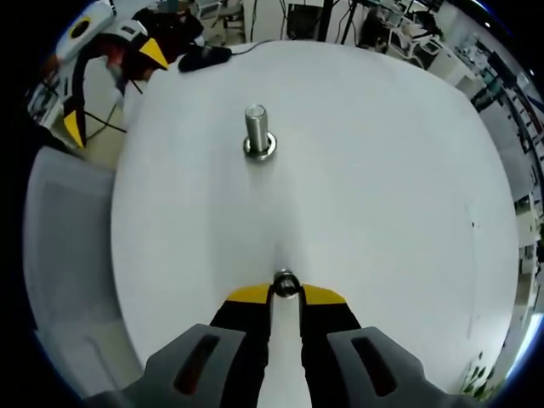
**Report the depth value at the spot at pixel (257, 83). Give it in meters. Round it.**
0.23 meters

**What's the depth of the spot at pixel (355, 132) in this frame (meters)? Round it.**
0.21 meters

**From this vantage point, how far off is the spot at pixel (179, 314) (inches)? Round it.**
6 inches

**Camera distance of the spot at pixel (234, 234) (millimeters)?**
177 millimeters

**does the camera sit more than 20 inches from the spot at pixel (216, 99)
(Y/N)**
N

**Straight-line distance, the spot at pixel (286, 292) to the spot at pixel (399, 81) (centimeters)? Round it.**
47 centimeters

